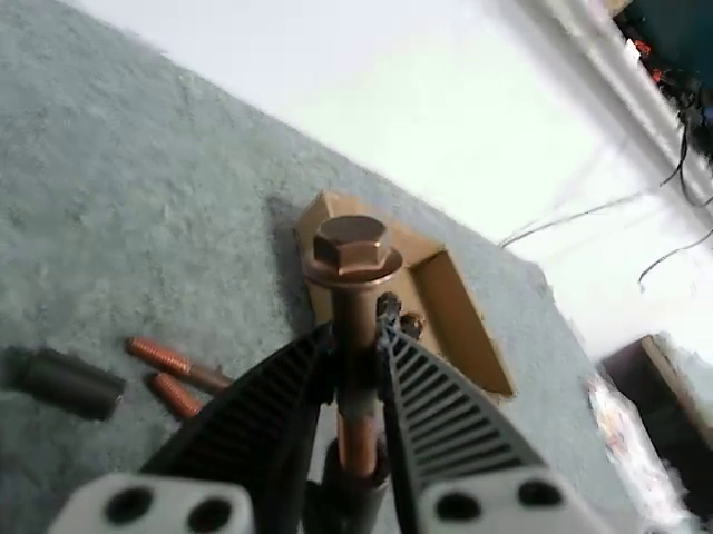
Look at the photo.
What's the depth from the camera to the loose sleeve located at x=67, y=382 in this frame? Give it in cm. The loose sleeve located at x=67, y=382 is at a depth of 18.9 centimetres.
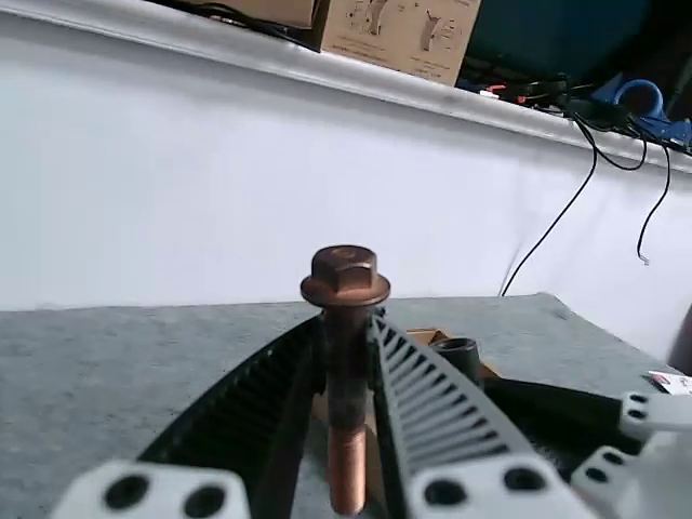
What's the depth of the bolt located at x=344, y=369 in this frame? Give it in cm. The bolt located at x=344, y=369 is at a depth of 12.0 centimetres.
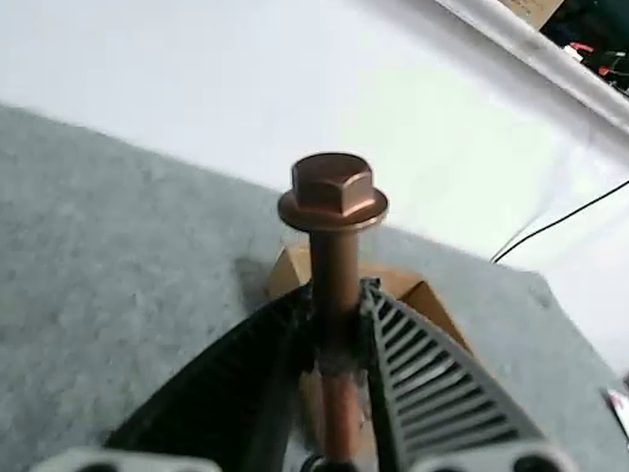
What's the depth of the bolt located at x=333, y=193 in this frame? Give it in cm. The bolt located at x=333, y=193 is at a depth of 10.9 centimetres.
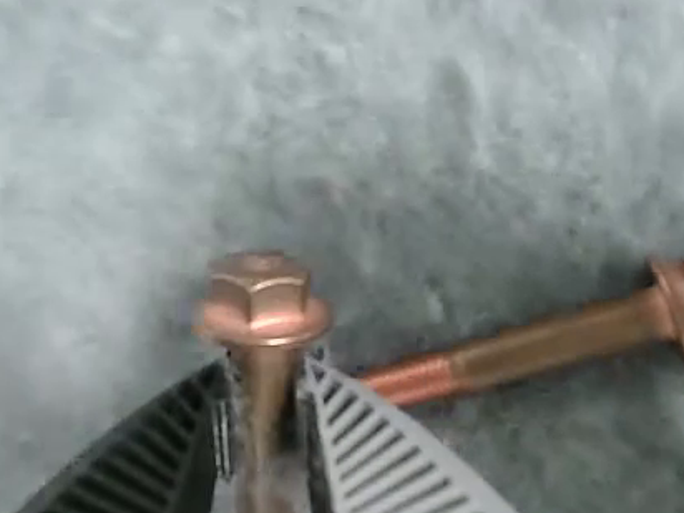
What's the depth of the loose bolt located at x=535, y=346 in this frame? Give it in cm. The loose bolt located at x=535, y=346 is at a depth of 14.4 centimetres.
